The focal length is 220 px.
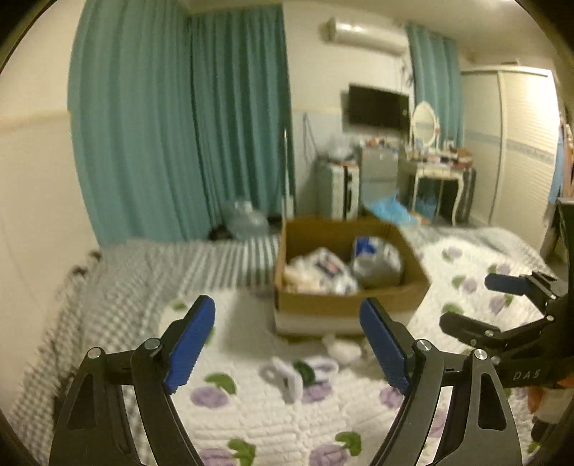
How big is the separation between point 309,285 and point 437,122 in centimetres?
262.7

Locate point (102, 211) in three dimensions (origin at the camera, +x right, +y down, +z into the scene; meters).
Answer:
(-0.692, -0.110, 0.618)

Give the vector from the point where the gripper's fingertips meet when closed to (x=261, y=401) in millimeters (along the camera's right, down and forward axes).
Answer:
(-29, 167, 90)

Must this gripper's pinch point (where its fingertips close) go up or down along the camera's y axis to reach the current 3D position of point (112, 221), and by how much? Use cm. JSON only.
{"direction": "up", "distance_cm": 11.0}

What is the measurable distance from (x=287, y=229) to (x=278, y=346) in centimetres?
20.0

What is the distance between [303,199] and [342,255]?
1.805 meters

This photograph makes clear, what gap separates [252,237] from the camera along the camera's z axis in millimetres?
1565

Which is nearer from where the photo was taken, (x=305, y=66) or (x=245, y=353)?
(x=245, y=353)

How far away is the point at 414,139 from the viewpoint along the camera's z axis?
6.120ft

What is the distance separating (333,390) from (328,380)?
0.053 feet

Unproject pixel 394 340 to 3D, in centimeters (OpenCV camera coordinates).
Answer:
(4.4, 4.0, 7.4)

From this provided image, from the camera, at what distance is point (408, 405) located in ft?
0.143

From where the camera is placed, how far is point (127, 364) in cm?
5.8

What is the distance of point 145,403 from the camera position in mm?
42

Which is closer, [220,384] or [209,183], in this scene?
[220,384]

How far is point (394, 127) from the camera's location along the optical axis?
6.061 ft

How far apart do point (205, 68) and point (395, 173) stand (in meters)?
2.021

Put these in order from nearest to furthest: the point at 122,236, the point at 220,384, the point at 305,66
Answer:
the point at 220,384 → the point at 122,236 → the point at 305,66

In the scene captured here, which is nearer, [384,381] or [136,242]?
[384,381]

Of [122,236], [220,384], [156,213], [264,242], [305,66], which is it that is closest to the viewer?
[220,384]

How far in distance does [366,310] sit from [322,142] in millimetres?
2088

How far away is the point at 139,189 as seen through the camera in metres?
0.894

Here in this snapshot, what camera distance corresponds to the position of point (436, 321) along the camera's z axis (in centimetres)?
29.7

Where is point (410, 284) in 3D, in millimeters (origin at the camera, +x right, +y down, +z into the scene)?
(200, 70, 307)

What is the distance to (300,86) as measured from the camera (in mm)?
1683

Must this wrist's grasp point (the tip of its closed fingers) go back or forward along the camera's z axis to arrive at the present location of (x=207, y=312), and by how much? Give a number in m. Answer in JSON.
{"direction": "back", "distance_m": 0.028}

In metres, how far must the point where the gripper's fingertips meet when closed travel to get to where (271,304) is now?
0.237
